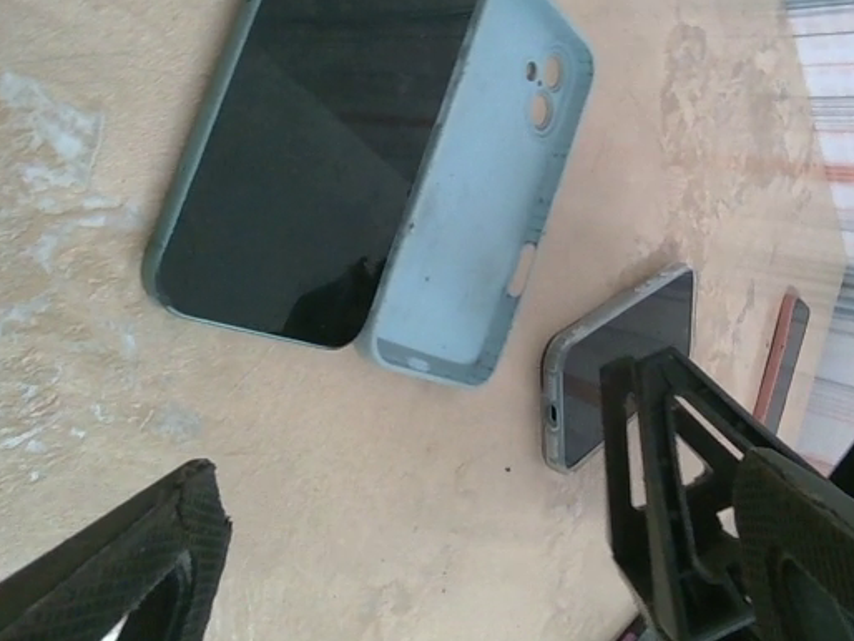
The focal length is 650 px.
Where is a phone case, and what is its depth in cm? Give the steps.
Position in the image: (461, 261)
Endpoints: (418, 376), (553, 6)
Apparent span = √((553 - 418)² + (376 - 6)²) = 394 px
True span ≈ 15.2 cm
Depth = focal length × true span / apparent span = 650 × 15.2 / 394 = 25.1 cm
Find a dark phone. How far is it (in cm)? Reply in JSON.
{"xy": [793, 319], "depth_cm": 64.6}
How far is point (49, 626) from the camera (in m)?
0.060
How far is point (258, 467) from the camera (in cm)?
19.4
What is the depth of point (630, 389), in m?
0.237
